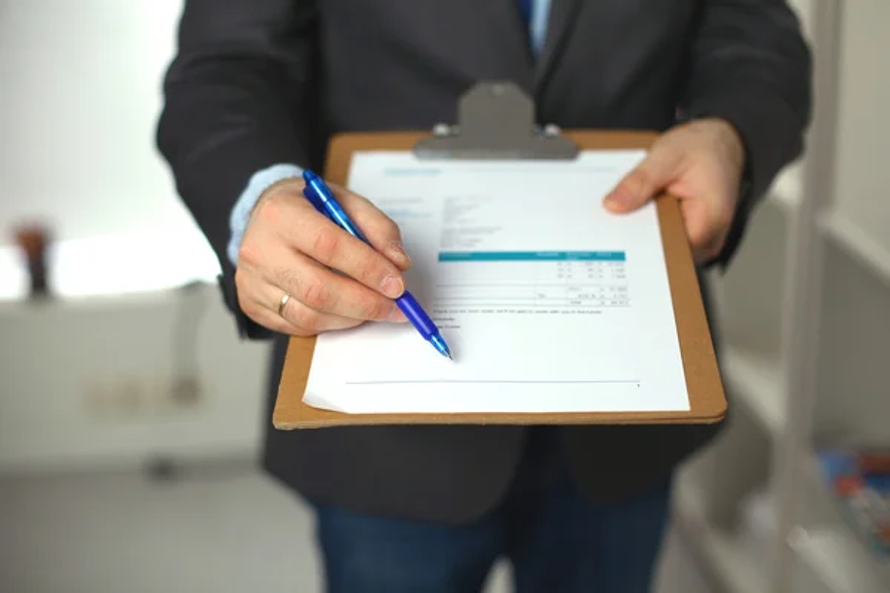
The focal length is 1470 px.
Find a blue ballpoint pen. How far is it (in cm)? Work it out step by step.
Position in the image: (347, 226)
Edges: (303, 172), (450, 358)
Apparent span = √((450 - 303)² + (358 - 172)²) = 237 px
Real span ≈ 12.9 cm
Distance from the camera = focal length × real span / apparent span = 1470 × 12.9 / 237 = 80.0 cm
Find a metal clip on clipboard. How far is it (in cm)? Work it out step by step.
Position in the image: (496, 129)
Edges: (420, 140), (577, 147)
Apparent span = √((577 - 420)² + (147 - 140)²) = 157 px
Real span ≈ 9.9 cm
Distance from the camera = focal length × real span / apparent span = 1470 × 9.9 / 157 = 92.7 cm
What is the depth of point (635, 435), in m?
1.022
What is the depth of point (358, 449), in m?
0.988
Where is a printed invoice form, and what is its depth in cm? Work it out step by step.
Position in the image: (512, 294)
Edges: (319, 338), (666, 285)
Apparent span = √((666 - 319)² + (338 - 285)²) = 351 px
Real span ≈ 20.0 cm
Distance from the camera = focal length × real span / apparent span = 1470 × 20.0 / 351 = 83.8 cm
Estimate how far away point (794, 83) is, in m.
0.978
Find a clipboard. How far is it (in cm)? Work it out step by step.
Position in the image: (521, 140)
Edges: (325, 175), (699, 295)
Apparent span = √((699 - 325)² + (295 - 175)²) = 393 px
Real span ≈ 24.6 cm
Distance from the camera = focal length × real span / apparent span = 1470 × 24.6 / 393 = 92.0 cm
